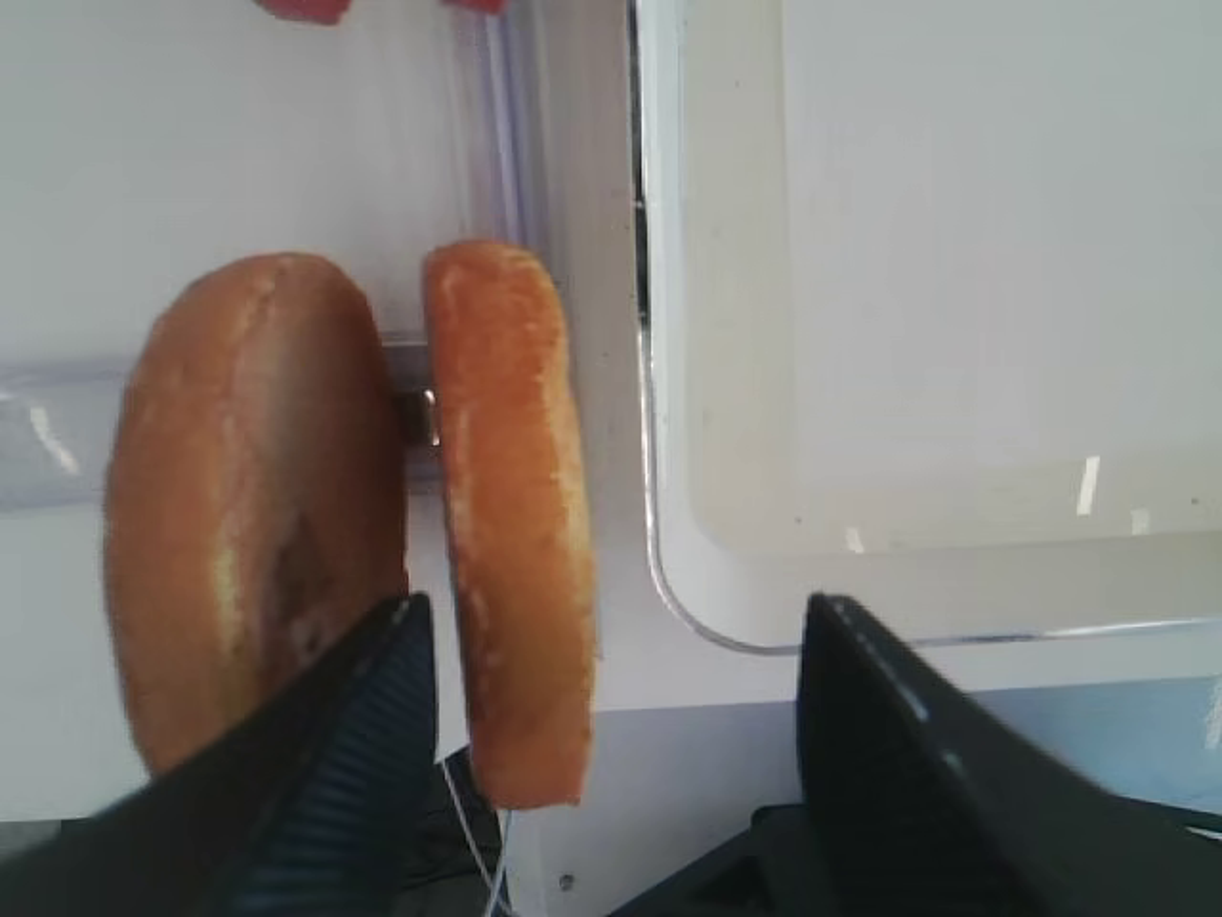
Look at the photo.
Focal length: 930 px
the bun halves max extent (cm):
8.2
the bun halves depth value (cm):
11.6
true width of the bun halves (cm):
1.8
